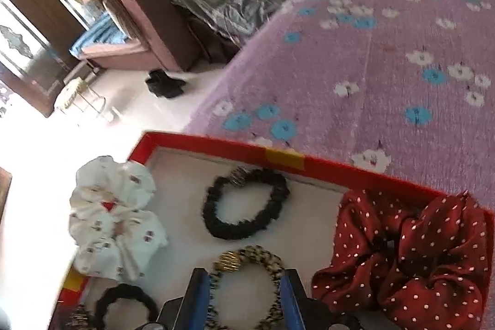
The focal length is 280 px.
Q1. Ignore everything else; how wide is the black scrunchie near (225, 231)? Tell me briefly.
A1. Close to 6.1 cm.

Q2. How much distance separates the camera from the pink flowered bedspread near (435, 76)? Tell me briefly.
A2. Maybe 18.8 cm.

Q3. distance between the pink flowered bedspread near (435, 76) and the black scrunchie near (225, 231)? Tell me briefly.
A3. Estimated: 22.3 cm.

Q4. depth of the black scrunchie near (225, 231)
Tell me briefly.
A4. It's about 18.2 cm away.

